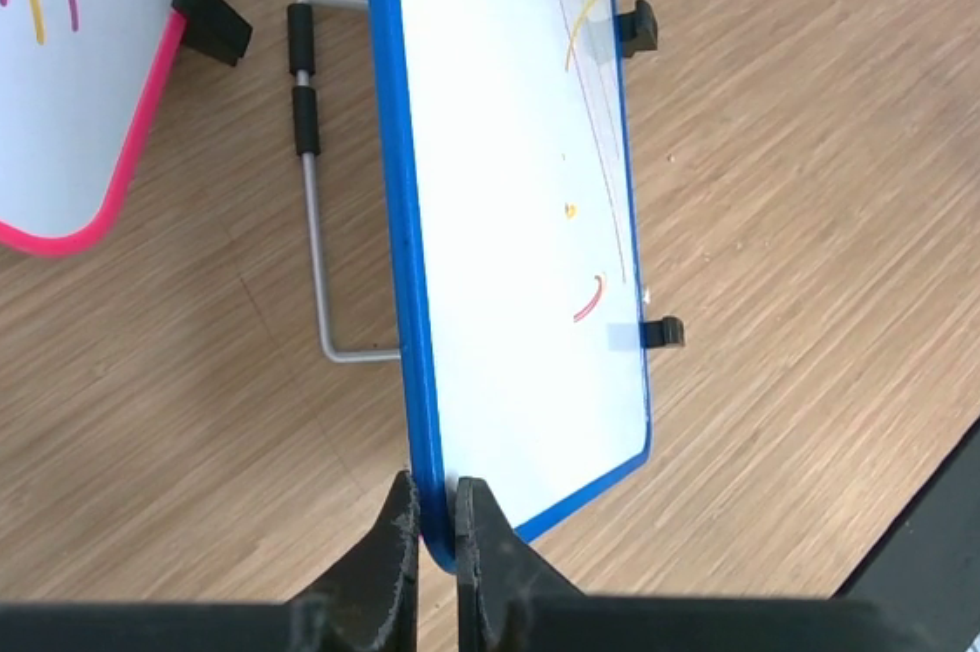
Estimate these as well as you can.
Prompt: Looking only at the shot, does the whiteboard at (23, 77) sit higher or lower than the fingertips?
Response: higher

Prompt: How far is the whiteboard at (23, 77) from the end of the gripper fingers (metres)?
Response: approx 0.183 m

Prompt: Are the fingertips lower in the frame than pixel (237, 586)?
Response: no

